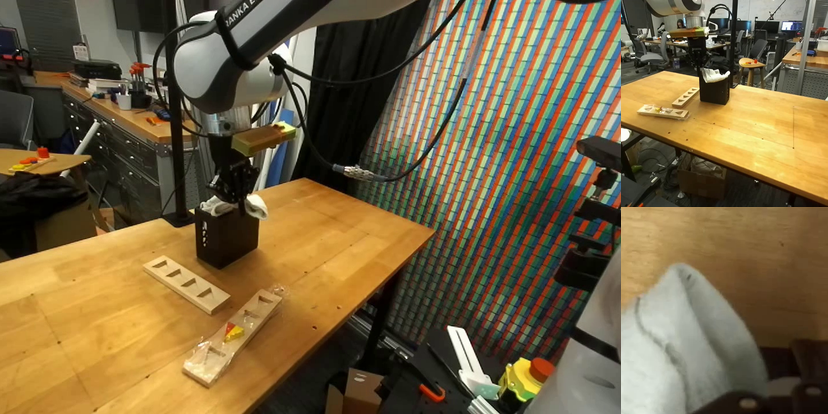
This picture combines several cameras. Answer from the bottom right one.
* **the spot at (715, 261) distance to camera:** 0.32 meters
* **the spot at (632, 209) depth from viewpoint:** 0.31 meters
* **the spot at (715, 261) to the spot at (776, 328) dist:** 0.06 meters
